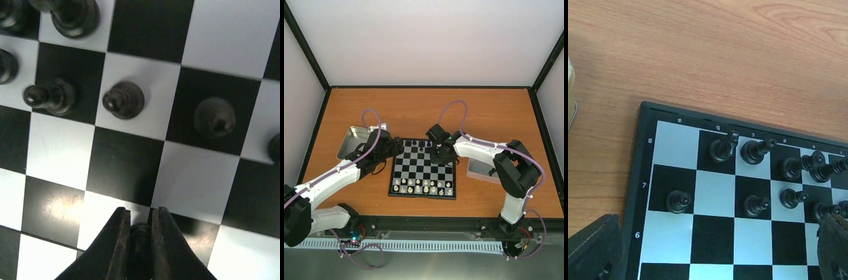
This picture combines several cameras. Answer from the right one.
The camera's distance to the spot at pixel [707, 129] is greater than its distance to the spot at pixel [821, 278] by 14.3 cm.
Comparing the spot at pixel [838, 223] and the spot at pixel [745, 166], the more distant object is the spot at pixel [745, 166].
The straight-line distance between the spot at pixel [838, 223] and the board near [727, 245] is 13.8 cm.
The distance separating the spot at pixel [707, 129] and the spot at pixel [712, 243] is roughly 8.3 cm.
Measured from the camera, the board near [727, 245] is 20.5 cm away.
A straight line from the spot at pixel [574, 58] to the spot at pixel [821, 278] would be 21.9 cm long.
